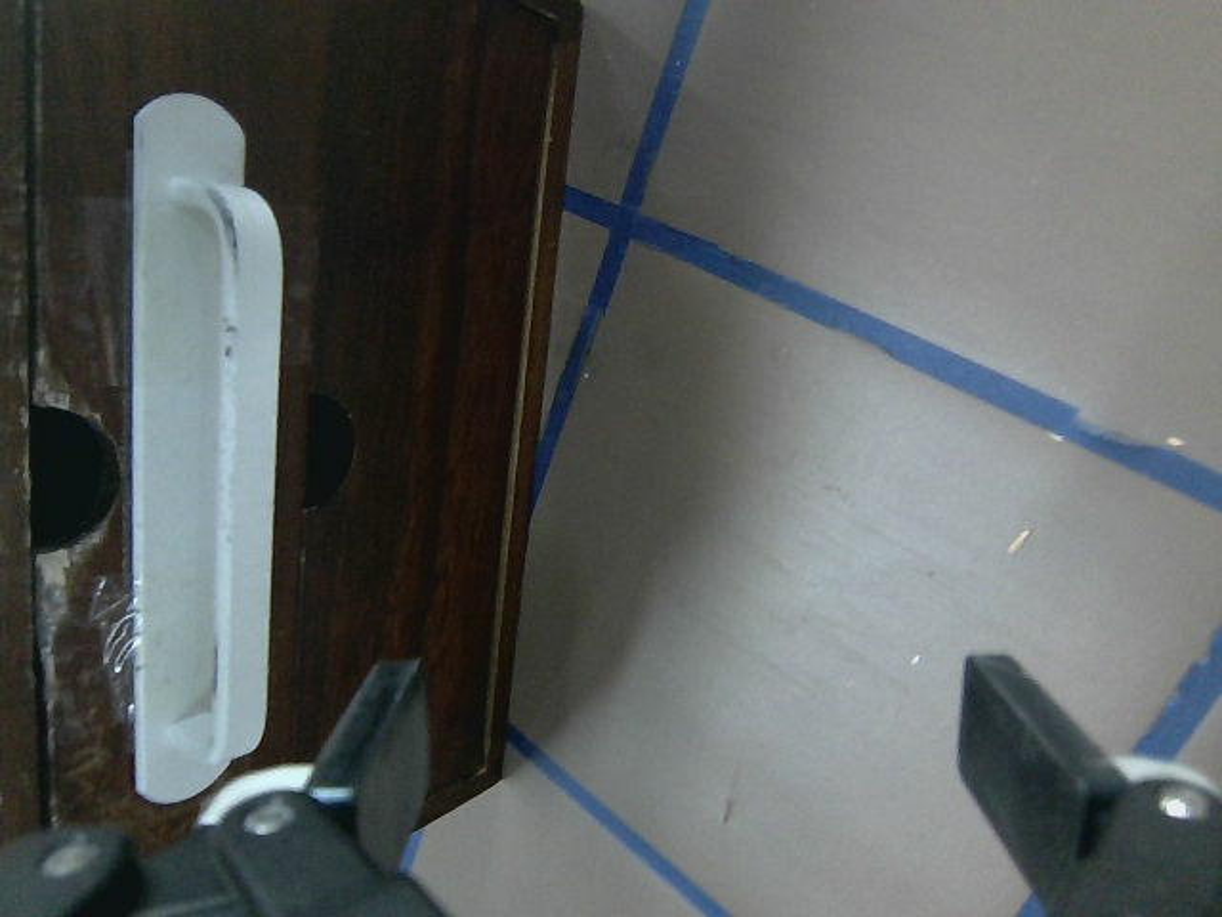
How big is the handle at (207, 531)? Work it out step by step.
Physical size ~ 19.6 cm
Edge pixels: (207, 100), (207, 786)
Size in the image = 786 - 100 = 686 px
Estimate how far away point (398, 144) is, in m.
0.288
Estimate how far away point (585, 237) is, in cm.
35.1
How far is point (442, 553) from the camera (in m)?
0.344
